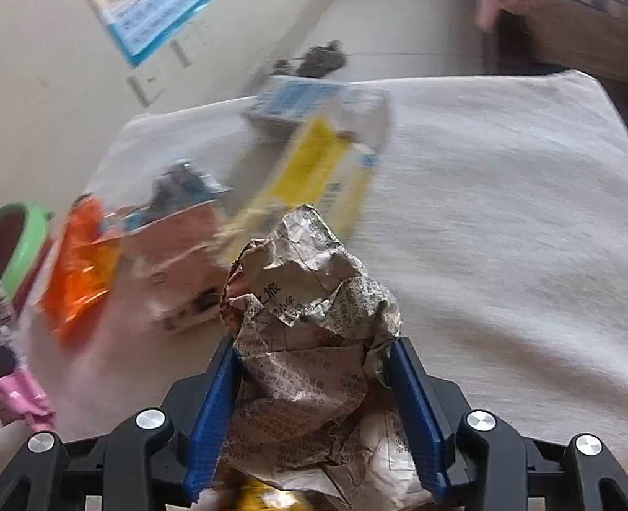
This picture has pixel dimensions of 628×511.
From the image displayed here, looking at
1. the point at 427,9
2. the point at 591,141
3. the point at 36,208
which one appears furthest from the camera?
the point at 427,9

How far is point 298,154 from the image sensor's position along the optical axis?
21.7 cm

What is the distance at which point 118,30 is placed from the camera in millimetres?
646

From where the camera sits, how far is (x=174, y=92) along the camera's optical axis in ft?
2.79

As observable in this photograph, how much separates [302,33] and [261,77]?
0.38m

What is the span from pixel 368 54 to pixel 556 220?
120.0 centimetres

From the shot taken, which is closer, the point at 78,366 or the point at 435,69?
the point at 78,366

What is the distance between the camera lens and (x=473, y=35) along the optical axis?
1131 mm

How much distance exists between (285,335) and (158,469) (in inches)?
2.12

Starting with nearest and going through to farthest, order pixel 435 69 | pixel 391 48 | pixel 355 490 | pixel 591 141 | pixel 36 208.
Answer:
pixel 355 490 → pixel 591 141 → pixel 36 208 → pixel 435 69 → pixel 391 48

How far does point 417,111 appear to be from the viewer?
295mm

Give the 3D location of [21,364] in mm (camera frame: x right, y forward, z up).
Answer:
(-197, 193, -74)

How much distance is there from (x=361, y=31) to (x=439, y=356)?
147.0cm

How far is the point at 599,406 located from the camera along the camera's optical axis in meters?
0.15

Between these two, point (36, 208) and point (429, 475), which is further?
point (36, 208)

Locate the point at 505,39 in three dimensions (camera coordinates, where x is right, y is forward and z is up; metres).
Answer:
(0.291, 0.458, 0.327)

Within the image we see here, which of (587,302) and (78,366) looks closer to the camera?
(587,302)

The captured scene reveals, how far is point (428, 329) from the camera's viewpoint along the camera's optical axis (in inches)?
7.82

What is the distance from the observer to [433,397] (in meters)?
0.09

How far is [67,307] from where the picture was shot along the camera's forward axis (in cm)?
22.9

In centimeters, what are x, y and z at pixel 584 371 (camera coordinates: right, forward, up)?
(14.4, 15.8, -6.1)

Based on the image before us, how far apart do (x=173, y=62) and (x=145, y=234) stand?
793mm

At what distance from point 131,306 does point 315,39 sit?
1.42m
